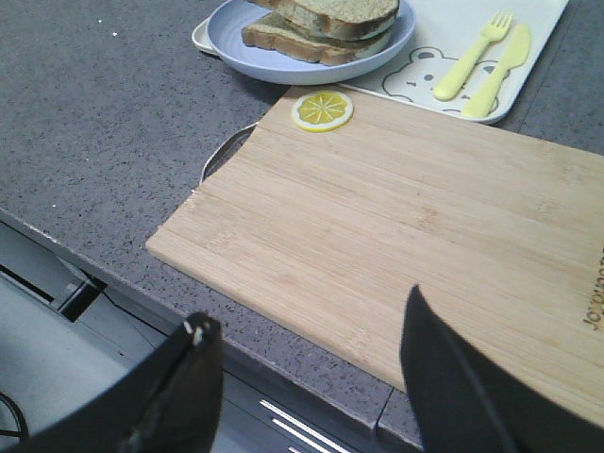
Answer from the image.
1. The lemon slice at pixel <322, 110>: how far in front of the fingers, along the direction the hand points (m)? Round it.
Looks like 0.35 m.
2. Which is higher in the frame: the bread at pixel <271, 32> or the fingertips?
In the frame, the bread at pixel <271, 32> appears higher than the fingertips.
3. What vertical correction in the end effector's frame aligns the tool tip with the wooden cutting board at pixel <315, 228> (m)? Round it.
It's 0.06 m down.
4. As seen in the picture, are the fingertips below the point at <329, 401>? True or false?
False.
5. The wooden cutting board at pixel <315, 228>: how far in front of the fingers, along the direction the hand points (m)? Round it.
Looks like 0.23 m.
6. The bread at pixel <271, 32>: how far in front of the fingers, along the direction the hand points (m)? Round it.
Looks like 0.44 m.
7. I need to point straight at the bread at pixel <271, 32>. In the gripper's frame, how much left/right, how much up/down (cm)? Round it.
Shift 4 cm left and 8 cm up.
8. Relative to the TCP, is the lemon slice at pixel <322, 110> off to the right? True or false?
True.
